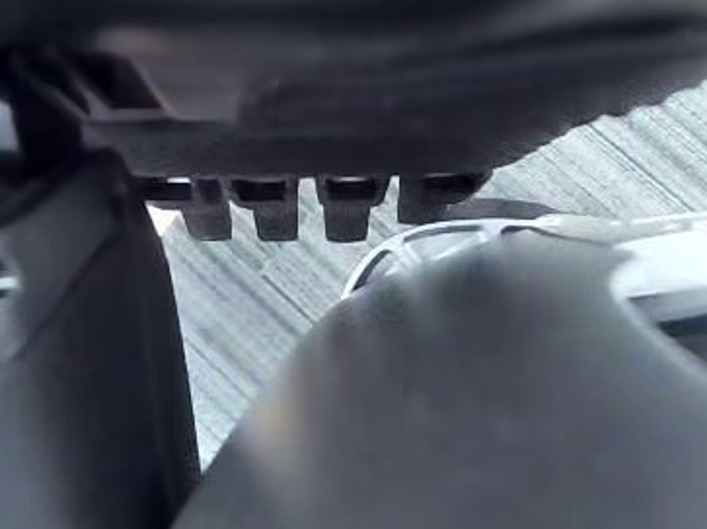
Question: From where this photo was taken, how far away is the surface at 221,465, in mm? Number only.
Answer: 77

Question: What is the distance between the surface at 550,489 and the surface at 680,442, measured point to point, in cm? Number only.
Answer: 2.1

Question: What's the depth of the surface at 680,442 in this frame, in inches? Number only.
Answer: 3.0

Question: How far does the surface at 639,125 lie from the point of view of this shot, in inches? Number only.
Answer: 23.7

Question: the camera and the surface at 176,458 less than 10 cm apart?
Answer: Yes

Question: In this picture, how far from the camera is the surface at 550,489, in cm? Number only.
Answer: 6.7

